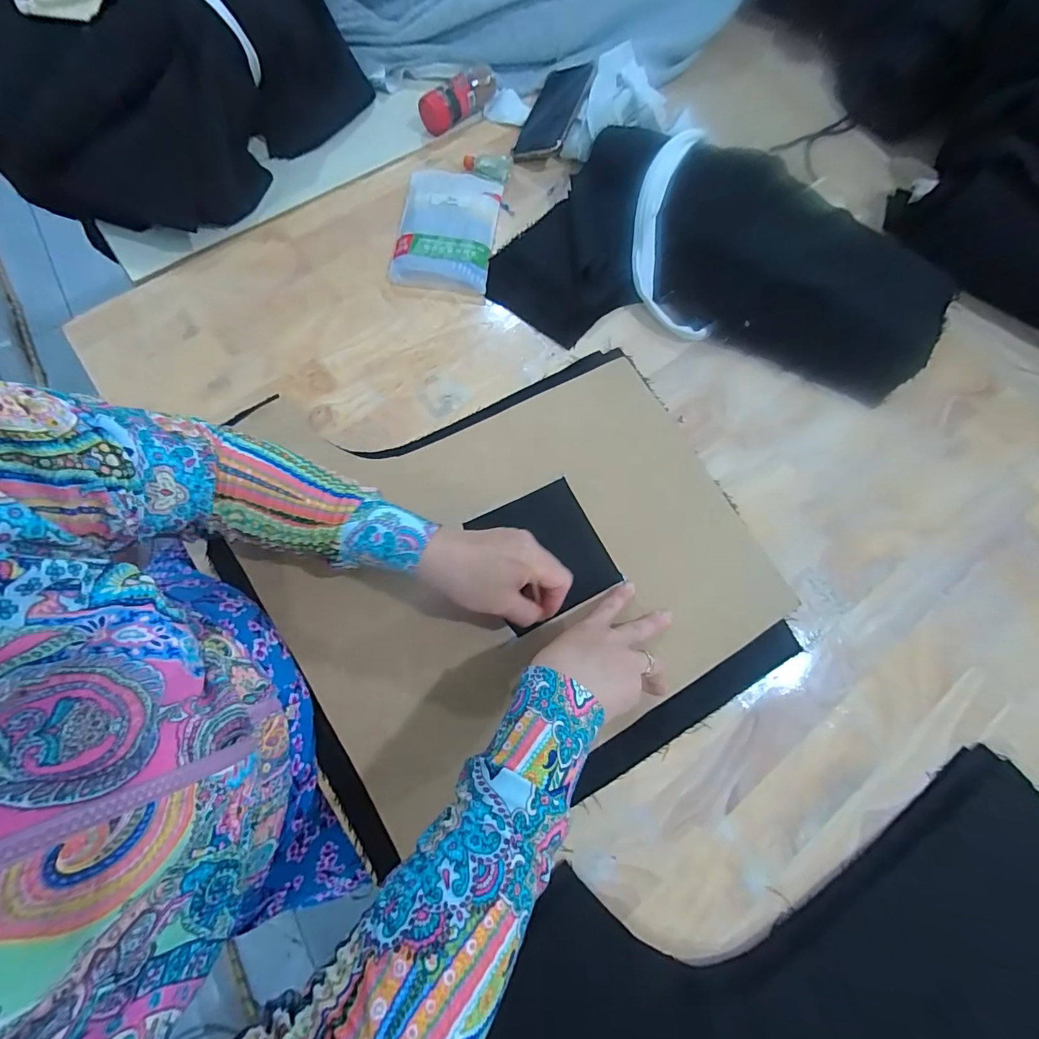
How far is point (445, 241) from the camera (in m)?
0.529
